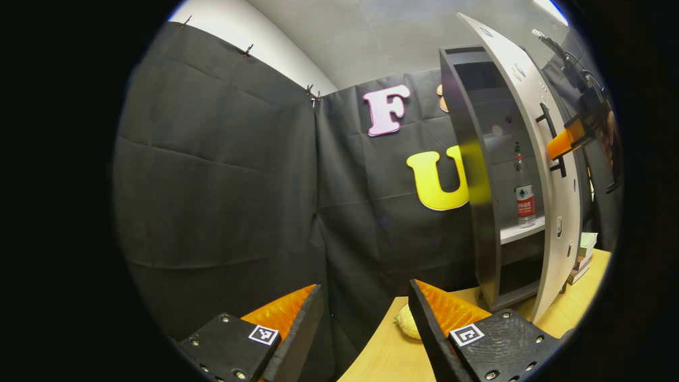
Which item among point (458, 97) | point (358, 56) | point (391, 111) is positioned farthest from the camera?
point (358, 56)

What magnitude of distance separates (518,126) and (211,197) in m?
1.240

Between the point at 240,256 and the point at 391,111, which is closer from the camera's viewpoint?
the point at 240,256

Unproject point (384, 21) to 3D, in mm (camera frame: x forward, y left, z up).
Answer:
(1576, -414, 2096)

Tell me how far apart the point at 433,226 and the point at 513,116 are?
0.650 metres

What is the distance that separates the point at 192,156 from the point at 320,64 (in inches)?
101.49

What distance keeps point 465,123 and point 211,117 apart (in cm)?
97.8

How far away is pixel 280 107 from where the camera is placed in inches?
45.38

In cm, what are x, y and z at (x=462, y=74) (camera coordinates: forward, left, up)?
(53.3, -40.7, 45.0)

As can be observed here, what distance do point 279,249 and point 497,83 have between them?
122.4 cm

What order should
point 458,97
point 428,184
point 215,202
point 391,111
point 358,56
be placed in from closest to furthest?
point 458,97 < point 215,202 < point 428,184 < point 391,111 < point 358,56

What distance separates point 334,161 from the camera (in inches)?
46.81

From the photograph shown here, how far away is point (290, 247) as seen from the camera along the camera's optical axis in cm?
95.1

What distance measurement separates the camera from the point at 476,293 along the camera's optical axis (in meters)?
0.662

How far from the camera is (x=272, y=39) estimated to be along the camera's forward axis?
1.542 m

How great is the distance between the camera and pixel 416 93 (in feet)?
3.446

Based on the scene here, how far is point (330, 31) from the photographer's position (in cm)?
180.8

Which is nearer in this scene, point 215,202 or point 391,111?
point 215,202

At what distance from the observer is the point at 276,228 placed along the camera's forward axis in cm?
92.6

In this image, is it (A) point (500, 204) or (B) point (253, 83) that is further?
(B) point (253, 83)

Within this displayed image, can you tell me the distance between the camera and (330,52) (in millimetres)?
2194

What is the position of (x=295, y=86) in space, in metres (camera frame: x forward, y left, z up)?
(1.321, 0.336, 0.830)

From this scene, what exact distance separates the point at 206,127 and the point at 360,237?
90.8cm
